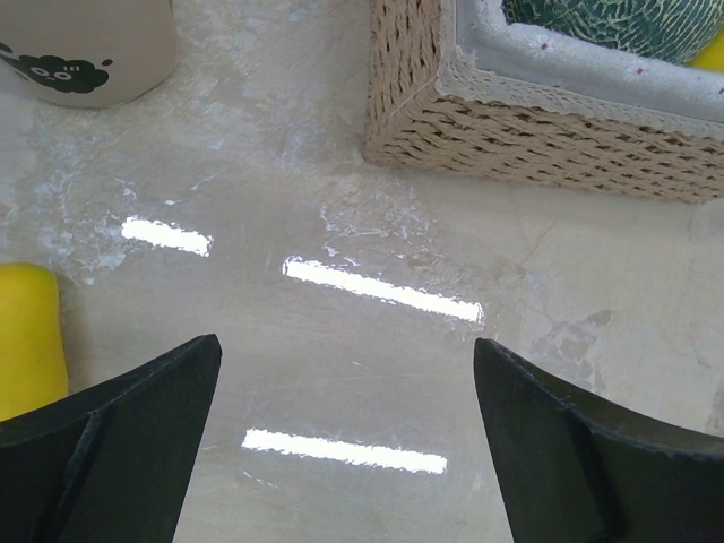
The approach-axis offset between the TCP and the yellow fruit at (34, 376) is 3.5 centimetres.
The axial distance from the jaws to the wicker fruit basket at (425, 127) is 16.3 centimetres.
